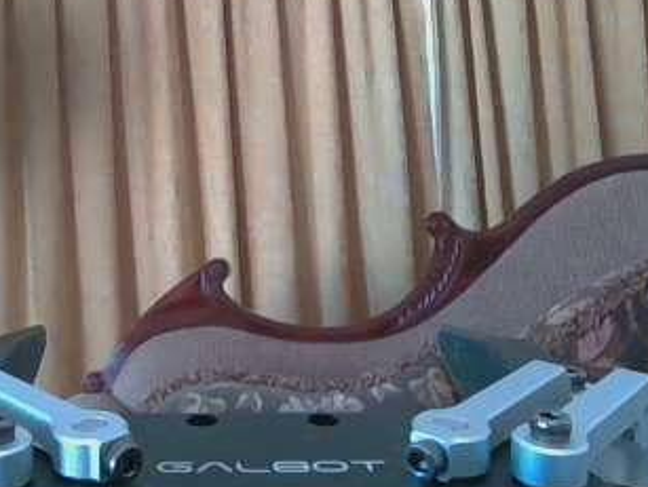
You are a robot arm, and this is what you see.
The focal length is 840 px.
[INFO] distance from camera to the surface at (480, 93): 105.1 inches
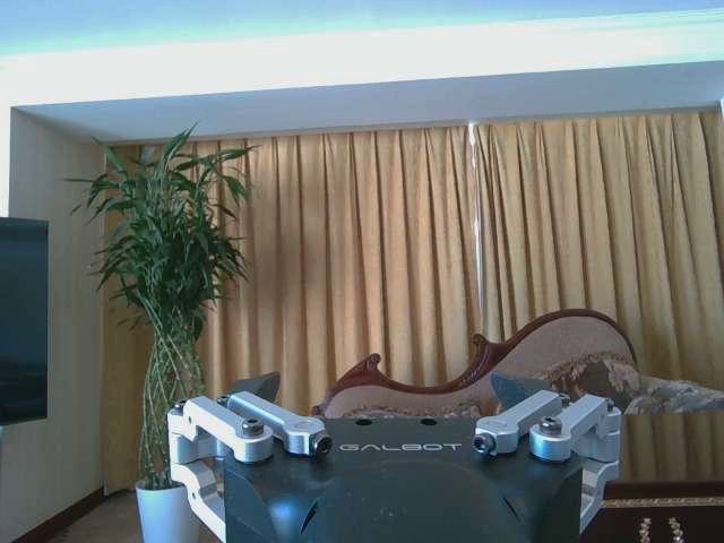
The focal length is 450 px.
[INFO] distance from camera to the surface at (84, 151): 112.3 inches
